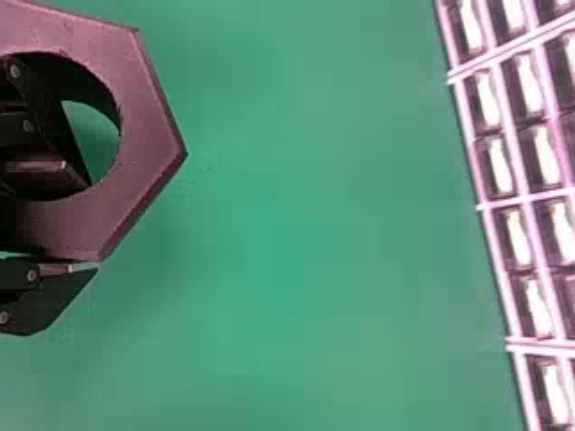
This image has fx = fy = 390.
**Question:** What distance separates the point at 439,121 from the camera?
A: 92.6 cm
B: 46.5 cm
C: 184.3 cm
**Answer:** B

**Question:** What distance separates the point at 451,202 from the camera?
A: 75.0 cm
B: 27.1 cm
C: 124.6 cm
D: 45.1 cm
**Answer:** D

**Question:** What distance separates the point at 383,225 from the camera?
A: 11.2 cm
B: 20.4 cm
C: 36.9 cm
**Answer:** C

